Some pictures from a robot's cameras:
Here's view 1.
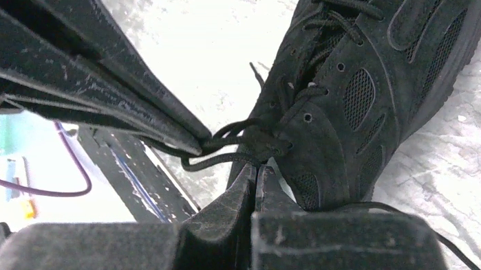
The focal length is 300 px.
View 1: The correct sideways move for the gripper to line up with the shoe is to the right.
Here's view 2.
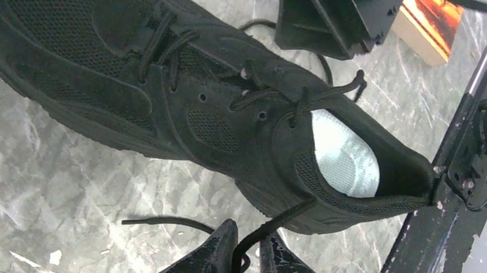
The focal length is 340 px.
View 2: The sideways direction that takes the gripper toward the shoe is left.
